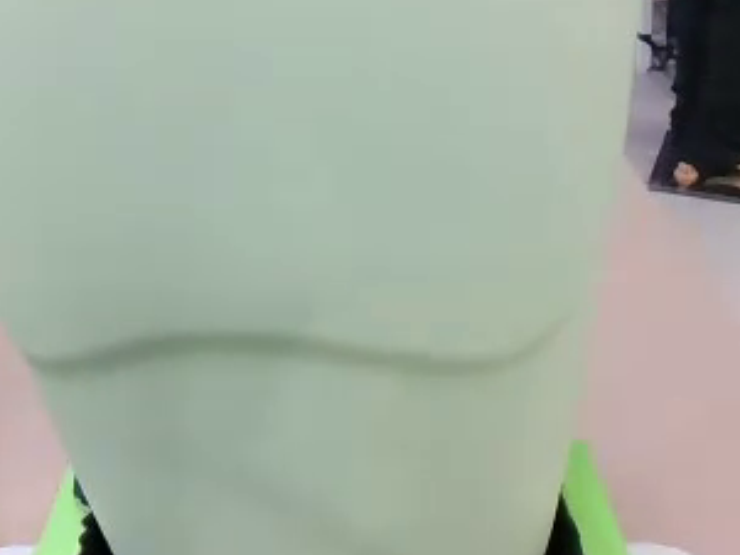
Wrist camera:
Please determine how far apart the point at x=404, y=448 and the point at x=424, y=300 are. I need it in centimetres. 1.7 cm
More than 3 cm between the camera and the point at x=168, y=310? yes
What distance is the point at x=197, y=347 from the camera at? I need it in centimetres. 7.4 cm
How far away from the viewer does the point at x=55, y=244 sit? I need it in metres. 0.069 m
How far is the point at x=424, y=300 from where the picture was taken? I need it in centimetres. 7.3 cm
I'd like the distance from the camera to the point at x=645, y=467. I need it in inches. 10.3 in
